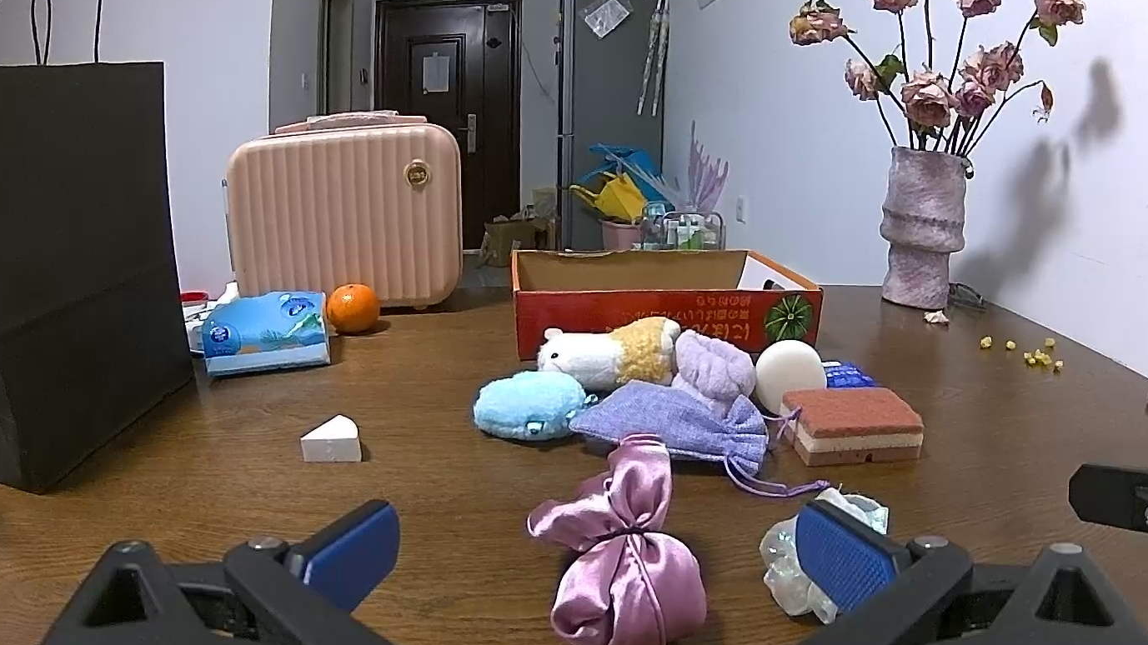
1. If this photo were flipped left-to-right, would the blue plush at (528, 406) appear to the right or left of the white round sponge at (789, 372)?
right
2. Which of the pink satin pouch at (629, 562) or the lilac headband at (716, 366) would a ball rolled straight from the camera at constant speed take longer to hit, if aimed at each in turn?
the lilac headband
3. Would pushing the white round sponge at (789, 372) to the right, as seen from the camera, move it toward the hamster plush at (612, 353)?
no
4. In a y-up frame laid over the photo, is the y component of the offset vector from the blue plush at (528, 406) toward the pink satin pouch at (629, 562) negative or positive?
negative
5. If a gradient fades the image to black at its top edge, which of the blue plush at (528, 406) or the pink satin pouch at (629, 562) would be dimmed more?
the blue plush
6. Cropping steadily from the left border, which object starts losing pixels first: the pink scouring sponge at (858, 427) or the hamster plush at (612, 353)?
the hamster plush
